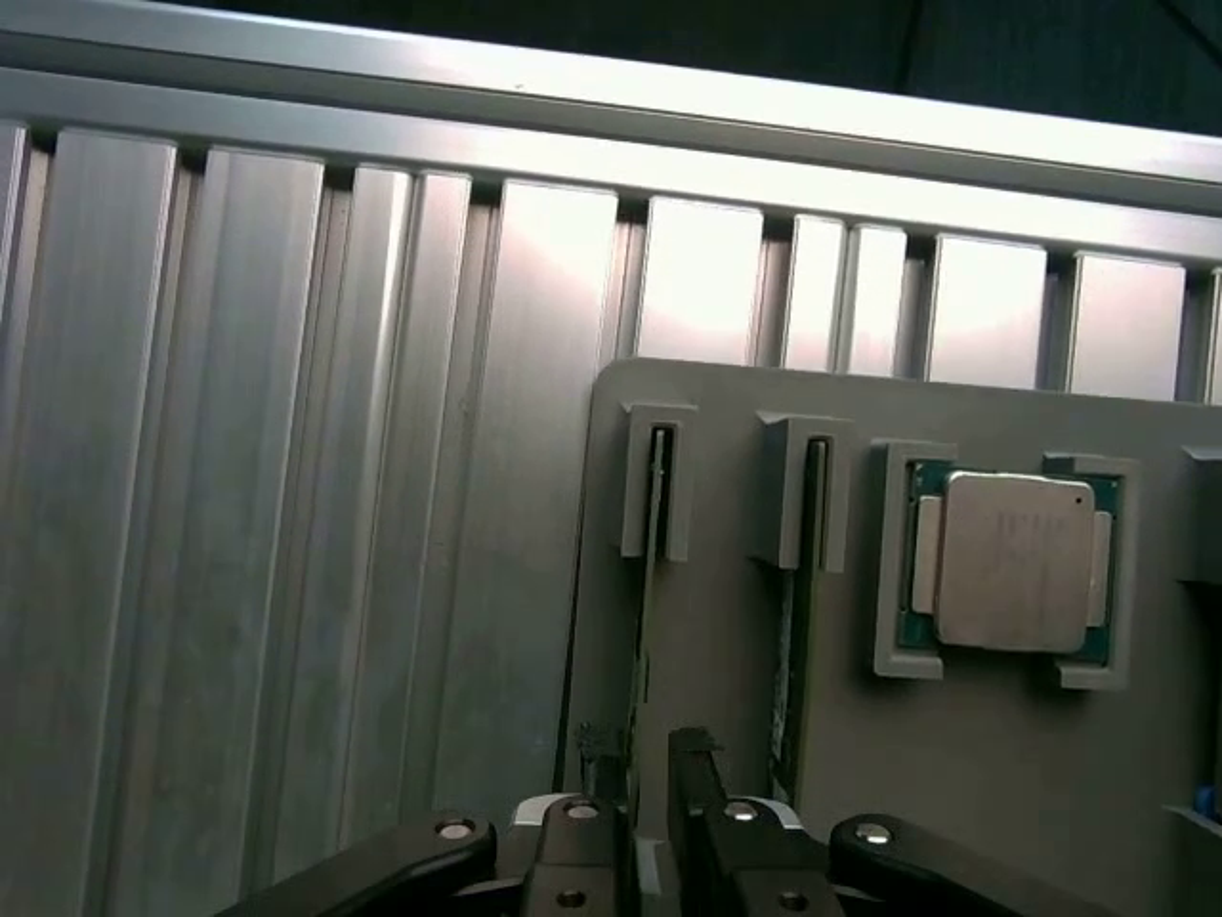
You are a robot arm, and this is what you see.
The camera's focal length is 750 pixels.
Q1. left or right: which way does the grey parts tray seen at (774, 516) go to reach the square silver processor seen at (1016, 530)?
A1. Right

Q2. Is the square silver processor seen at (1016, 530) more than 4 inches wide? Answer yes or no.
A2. No

